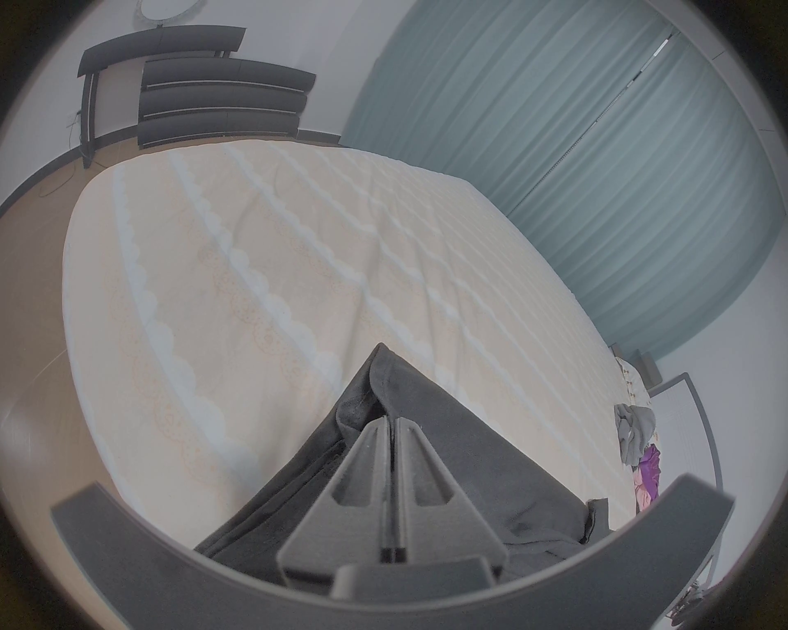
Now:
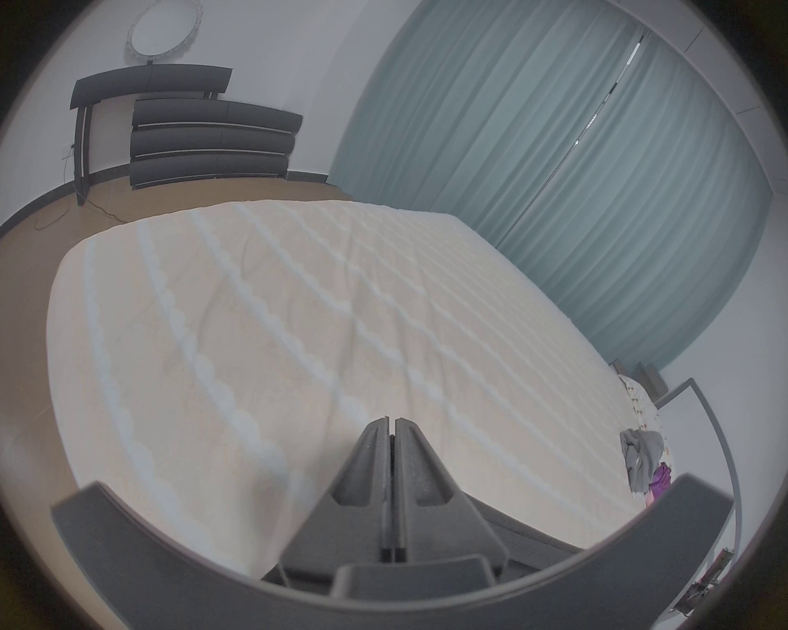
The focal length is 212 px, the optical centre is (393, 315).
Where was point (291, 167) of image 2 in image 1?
[302, 126]
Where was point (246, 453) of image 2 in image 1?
[277, 331]
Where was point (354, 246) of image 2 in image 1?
[376, 186]
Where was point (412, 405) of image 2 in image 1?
[431, 319]
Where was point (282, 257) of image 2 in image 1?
[311, 185]
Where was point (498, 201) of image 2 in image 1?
[512, 171]
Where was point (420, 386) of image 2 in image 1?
[438, 303]
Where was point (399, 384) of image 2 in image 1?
[420, 297]
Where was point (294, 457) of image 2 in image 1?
[323, 339]
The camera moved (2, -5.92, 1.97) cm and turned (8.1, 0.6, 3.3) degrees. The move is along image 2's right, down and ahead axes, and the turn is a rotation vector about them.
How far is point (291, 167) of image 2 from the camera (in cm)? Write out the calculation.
Same point in image 1: (302, 126)
Lens distortion: too large to triangulate
Depth ≈ 168.6 cm
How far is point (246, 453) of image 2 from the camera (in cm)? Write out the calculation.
Same point in image 1: (277, 331)
Lens distortion: too large to triangulate
Depth ≈ 11.1 cm
